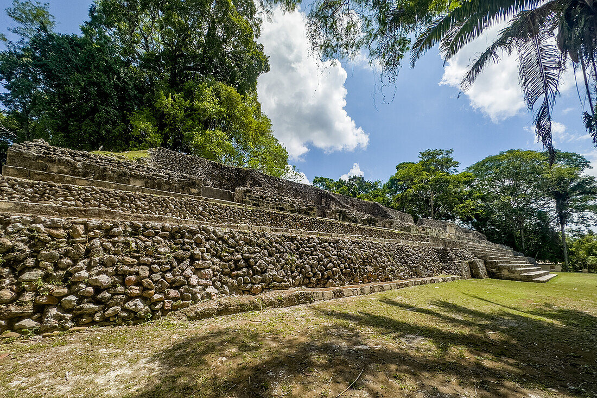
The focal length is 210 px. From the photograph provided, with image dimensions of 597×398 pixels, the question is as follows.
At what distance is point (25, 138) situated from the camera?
13.3 metres

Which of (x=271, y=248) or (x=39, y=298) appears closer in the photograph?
(x=39, y=298)

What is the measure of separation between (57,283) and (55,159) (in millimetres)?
3781

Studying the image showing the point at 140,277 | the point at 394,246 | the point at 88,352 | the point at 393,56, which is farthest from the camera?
the point at 394,246

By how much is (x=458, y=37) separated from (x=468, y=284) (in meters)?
7.02

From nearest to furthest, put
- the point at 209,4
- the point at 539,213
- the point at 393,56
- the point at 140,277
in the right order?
1. the point at 140,277
2. the point at 393,56
3. the point at 209,4
4. the point at 539,213

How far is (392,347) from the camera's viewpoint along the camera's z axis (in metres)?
2.20

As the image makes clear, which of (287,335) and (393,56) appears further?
(393,56)

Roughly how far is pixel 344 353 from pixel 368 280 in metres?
4.05

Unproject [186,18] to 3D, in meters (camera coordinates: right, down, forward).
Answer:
(-7.52, -12.10, 13.77)

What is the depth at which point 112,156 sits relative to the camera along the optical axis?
271 inches

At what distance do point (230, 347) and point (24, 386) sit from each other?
1.38 m

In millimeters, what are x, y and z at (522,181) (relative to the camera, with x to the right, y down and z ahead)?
(21821, -1746, 19984)

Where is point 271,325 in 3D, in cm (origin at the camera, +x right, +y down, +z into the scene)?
(-36, 168, 272)

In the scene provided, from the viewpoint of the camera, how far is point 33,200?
3.54m

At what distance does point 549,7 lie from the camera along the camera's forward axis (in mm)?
3973

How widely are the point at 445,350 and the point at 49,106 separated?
1846 cm

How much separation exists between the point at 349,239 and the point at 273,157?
1124 cm

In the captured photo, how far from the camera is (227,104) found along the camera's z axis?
561 inches

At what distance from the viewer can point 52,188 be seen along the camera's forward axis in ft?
12.3

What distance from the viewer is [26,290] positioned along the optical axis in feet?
6.70

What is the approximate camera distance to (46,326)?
6.63ft

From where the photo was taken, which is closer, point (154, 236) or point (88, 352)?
point (88, 352)
